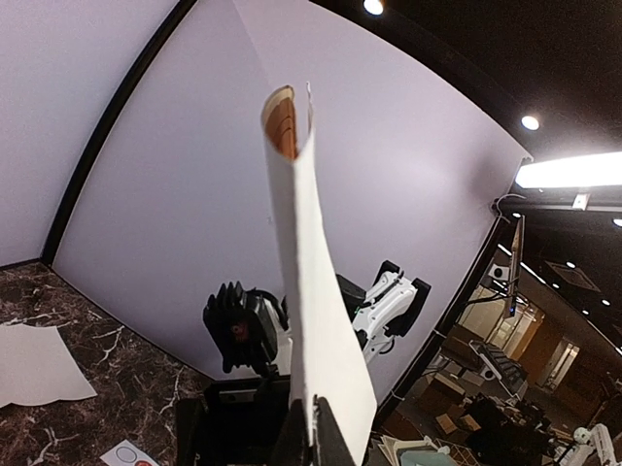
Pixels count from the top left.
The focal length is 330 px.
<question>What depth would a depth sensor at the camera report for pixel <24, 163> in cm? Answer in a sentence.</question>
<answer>From the viewpoint of this photo, pixel <24, 163> is 52.3 cm away.</answer>
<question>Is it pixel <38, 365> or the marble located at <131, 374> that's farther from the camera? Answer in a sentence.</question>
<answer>For pixel <38, 365> versus the marble located at <131, 374>, the deeper object is the marble located at <131, 374>.</answer>
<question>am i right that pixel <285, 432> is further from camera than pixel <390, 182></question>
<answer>no</answer>
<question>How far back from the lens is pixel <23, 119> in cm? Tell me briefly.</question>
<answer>Measured from the camera, pixel <23, 119> is 46.2 cm away.</answer>
